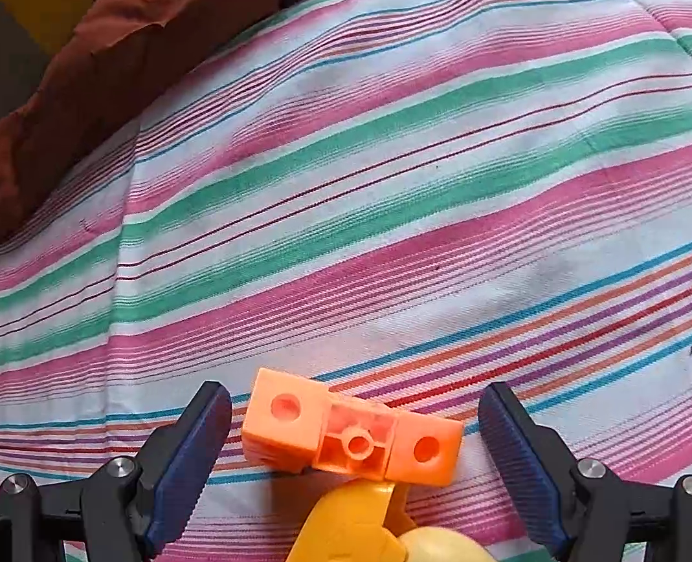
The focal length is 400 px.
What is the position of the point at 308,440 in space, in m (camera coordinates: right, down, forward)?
(-0.010, 0.041, 0.095)

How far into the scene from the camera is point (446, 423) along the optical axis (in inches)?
4.04

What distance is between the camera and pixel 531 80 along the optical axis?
148 mm

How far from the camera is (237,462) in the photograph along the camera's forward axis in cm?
13.6

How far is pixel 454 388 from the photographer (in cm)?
12.1

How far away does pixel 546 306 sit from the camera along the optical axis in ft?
0.390

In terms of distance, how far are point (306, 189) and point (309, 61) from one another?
85 mm

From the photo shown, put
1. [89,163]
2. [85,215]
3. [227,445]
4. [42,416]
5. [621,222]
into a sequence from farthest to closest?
[89,163] > [85,215] > [42,416] > [227,445] > [621,222]

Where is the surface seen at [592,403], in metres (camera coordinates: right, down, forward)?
(0.078, 0.039, 0.104)

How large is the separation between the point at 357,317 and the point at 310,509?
0.071 meters

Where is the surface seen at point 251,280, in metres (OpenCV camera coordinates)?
(-0.039, 0.000, 0.160)

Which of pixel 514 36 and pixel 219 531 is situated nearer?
pixel 219 531

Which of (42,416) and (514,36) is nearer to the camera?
(514,36)

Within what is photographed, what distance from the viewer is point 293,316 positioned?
0.487ft

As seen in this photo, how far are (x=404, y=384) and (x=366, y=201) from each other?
0.072m

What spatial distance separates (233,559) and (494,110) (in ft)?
0.691

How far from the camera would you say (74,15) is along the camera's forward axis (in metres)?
0.499

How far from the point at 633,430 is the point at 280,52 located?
25.4cm

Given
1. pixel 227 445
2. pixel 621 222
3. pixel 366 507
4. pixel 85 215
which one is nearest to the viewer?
pixel 366 507

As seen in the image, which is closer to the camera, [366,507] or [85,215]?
[366,507]

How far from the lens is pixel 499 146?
143 mm

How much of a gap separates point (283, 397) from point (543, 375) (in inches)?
3.14

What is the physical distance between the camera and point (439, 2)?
0.593 feet
